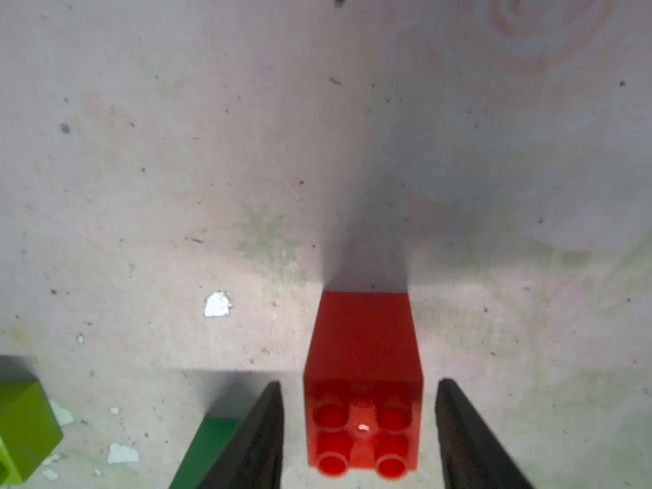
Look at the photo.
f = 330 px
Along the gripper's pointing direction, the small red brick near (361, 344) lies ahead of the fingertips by 0.5 centimeters.
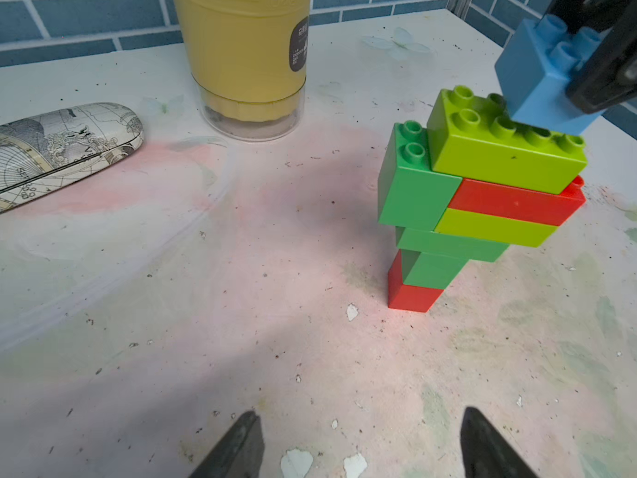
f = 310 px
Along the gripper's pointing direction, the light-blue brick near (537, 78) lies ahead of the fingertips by 4.9 centimeters.
